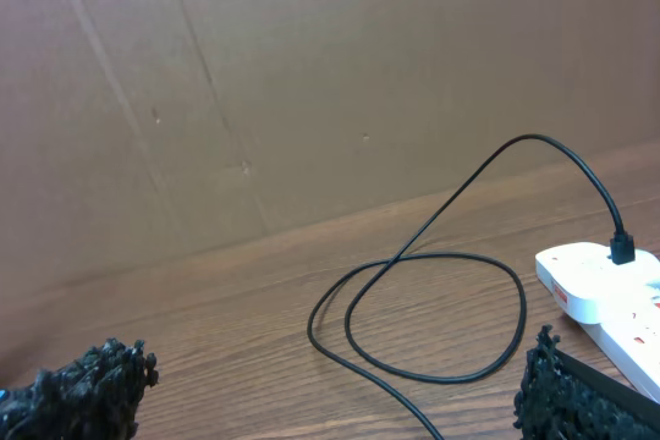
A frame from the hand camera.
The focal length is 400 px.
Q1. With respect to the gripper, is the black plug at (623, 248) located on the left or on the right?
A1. Right.

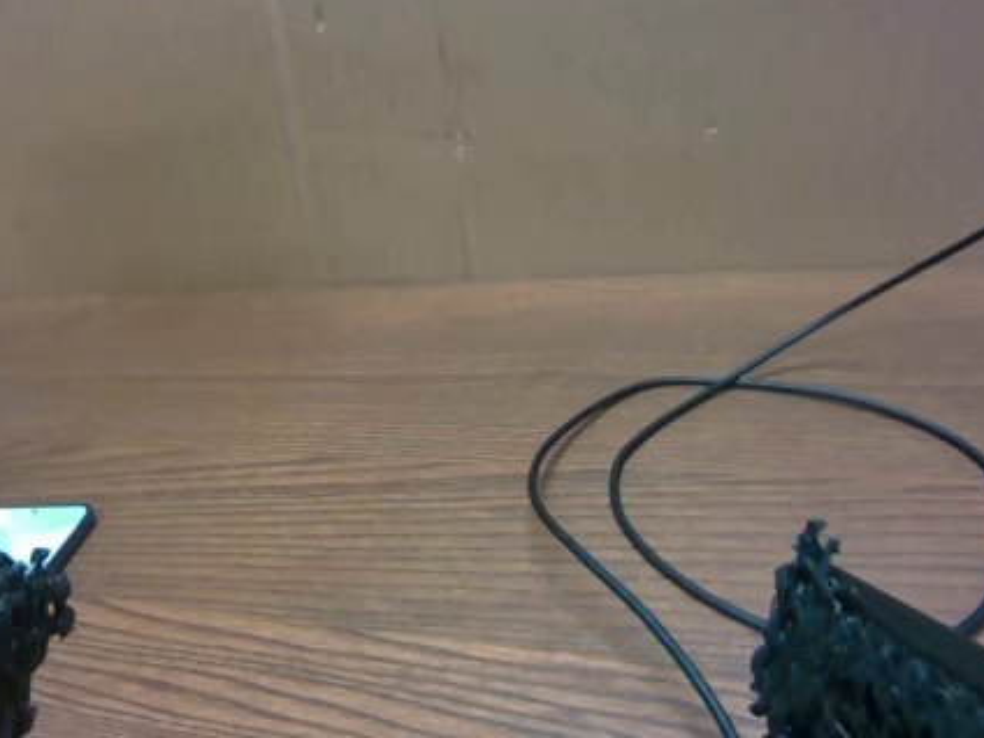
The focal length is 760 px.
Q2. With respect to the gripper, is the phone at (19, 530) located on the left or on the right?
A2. Left.

